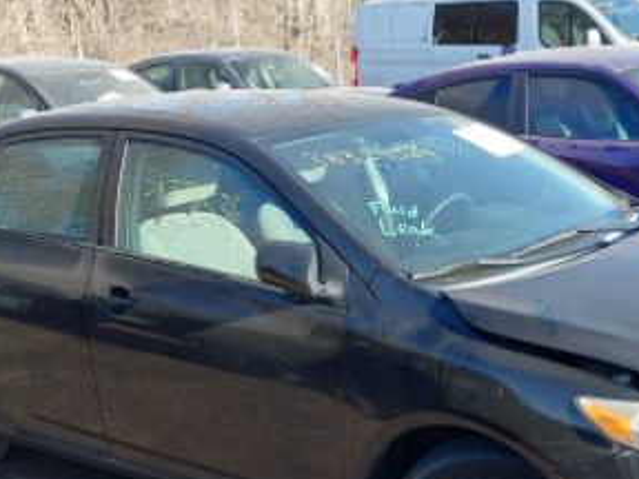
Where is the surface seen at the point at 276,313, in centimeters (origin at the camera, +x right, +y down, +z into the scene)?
(-14, 24, 353)

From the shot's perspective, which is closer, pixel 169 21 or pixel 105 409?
pixel 105 409

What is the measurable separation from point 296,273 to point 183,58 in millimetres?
9591

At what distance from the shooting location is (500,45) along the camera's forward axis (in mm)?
13214

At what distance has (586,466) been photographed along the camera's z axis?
9.37 feet

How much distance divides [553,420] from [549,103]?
15.5 feet

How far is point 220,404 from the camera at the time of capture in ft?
12.2

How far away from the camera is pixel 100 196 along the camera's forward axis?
4.17 m

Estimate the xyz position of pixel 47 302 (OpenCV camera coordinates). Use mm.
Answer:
(-1017, 244, 4225)

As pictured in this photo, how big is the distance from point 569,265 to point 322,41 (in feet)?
70.8

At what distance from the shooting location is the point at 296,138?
3887 millimetres

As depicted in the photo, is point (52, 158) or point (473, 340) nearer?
point (473, 340)

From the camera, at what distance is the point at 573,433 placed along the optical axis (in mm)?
2877

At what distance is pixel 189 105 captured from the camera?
431cm

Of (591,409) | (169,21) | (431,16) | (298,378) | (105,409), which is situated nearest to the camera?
(591,409)

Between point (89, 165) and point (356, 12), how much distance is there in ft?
37.1

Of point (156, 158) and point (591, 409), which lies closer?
point (591, 409)

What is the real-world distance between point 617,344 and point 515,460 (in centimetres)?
44

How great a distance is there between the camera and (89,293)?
13.4 feet

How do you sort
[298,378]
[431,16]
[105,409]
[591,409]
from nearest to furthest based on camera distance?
[591,409] < [298,378] < [105,409] < [431,16]

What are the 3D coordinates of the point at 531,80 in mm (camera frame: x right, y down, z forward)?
(1425, -1061, 7407)

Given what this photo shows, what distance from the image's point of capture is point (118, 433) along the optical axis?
4112 millimetres

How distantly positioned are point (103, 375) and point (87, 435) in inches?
12.3
